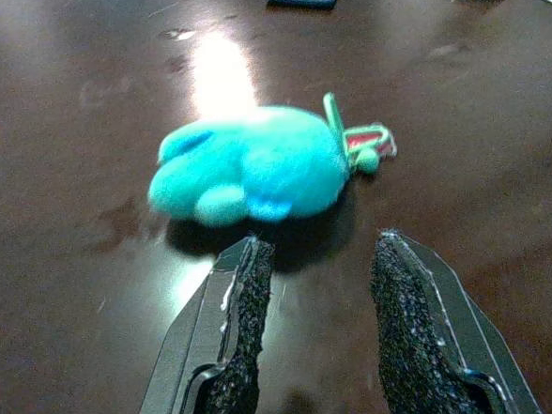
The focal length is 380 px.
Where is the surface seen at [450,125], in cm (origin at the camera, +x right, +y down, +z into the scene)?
(11.4, -5.4, 24.7)

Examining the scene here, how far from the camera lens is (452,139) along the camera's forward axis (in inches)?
9.38

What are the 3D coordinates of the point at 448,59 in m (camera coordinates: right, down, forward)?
(0.139, -0.119, 0.302)

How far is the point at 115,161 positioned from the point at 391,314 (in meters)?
0.212

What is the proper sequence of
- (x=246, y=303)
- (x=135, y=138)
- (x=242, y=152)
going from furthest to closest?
(x=135, y=138) → (x=242, y=152) → (x=246, y=303)

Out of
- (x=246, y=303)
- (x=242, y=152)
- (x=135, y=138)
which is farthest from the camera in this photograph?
(x=135, y=138)

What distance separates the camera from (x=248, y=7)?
39.7 cm

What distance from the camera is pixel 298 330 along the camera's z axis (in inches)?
6.62

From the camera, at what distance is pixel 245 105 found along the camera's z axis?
0.282 m

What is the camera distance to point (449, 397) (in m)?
0.064

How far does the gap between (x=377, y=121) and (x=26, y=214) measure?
0.738ft

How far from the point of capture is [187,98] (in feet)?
0.963

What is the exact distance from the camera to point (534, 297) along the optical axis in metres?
0.169

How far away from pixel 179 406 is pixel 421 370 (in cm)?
4.4

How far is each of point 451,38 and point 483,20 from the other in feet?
0.157

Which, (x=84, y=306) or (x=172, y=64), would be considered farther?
(x=172, y=64)

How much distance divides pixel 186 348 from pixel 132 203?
0.555 feet

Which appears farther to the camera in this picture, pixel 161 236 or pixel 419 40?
pixel 419 40

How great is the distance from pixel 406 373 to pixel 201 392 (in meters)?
0.042

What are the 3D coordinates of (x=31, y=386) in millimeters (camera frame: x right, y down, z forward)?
(-103, 76, 161)

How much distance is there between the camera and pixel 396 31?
340 millimetres

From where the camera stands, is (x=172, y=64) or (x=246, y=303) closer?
(x=246, y=303)

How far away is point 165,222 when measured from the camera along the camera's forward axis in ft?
0.699
